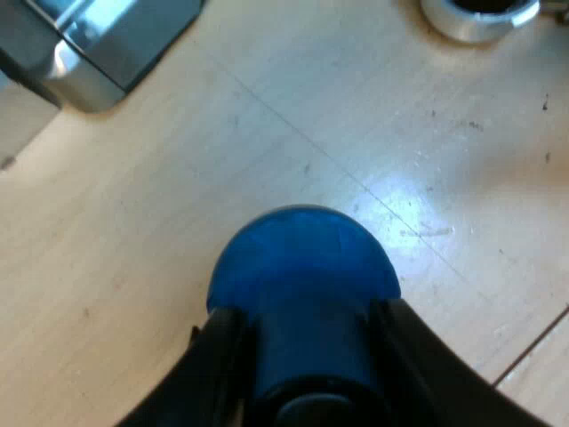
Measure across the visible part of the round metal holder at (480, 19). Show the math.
Physical size ≈ 5.0 cm
Edges: (428, 22), (529, 22)
Apparent size = 529 - 428 = 101 px
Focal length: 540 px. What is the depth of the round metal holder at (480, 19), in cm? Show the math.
Distance from the camera = focal length × physical size / apparent size = 540 × 5.0 / 101 = 26.7 cm
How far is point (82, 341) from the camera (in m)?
0.29
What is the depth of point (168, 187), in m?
0.29
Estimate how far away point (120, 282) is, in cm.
28.7
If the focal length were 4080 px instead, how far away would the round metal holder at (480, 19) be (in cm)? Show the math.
Distance from the camera = focal length × physical size / apparent size = 4080 × 5.0 / 101 = 202.0 cm
